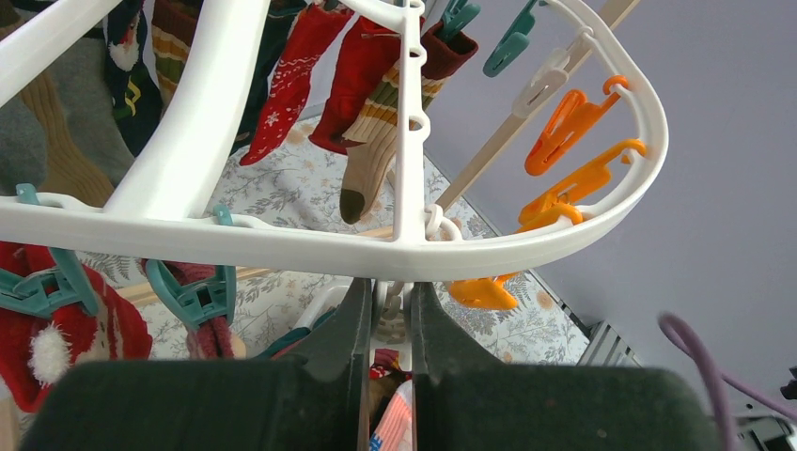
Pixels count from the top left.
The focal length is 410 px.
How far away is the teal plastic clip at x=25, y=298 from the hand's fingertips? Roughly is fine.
121 millimetres
